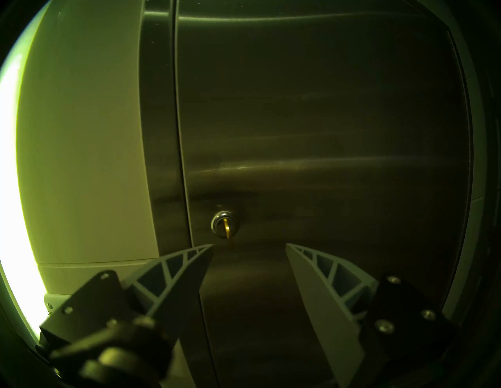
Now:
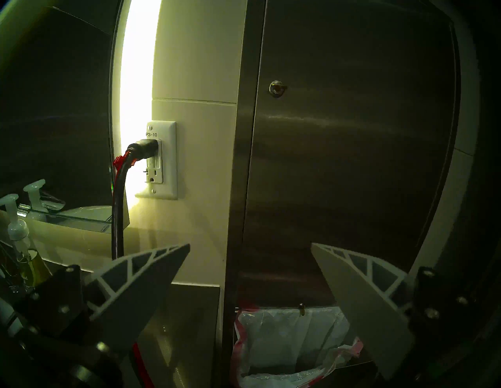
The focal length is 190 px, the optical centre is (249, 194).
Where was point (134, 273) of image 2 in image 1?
on the gripper
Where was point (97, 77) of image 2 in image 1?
out of view
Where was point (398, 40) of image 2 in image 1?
[408, 82]
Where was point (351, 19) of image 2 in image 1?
[338, 62]
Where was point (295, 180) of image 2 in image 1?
[287, 337]
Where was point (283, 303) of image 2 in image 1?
out of view
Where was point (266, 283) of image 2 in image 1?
out of view
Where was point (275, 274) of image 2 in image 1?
out of view
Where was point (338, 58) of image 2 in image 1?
[326, 143]
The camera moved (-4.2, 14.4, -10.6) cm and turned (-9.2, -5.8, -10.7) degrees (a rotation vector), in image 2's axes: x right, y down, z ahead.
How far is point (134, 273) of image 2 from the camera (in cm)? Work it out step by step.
Match in image 1: it moves with the camera, so can't triangulate
Depth ≈ 7.4 cm
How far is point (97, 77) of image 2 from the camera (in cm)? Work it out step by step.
Match in image 1: out of view, so can't triangulate
Depth ≈ 18.5 cm
